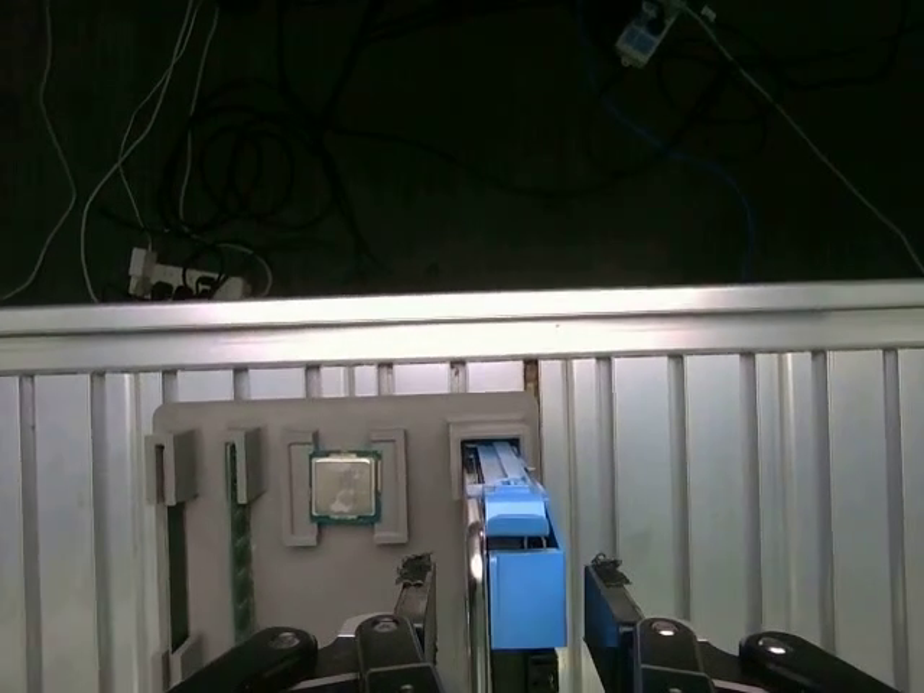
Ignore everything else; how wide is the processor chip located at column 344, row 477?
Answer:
About 35 millimetres
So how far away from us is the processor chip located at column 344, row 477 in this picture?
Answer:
About 289 millimetres
